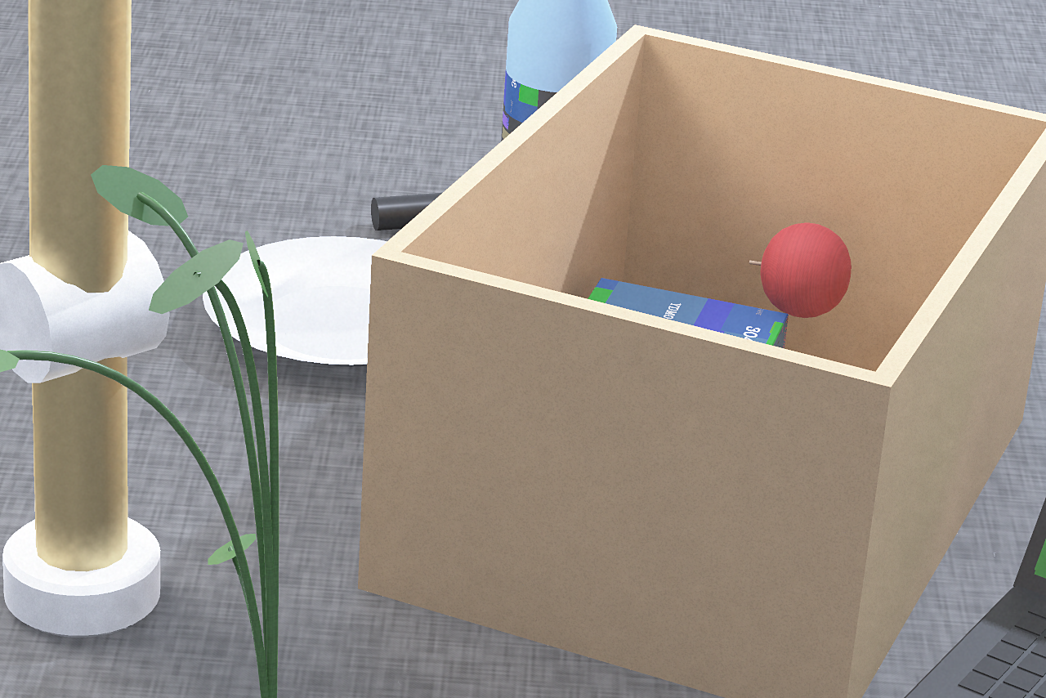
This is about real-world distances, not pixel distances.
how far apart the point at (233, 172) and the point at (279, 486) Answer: Approx. 1.5 feet
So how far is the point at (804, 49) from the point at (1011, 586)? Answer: Approx. 2.8 feet
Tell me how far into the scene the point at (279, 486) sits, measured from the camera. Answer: Approx. 5.8 feet
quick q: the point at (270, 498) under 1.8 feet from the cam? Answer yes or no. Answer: No
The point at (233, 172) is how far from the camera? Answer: Approx. 7.1 feet
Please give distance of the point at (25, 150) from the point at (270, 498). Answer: Approx. 3.2 feet
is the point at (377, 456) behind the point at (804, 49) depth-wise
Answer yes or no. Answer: No
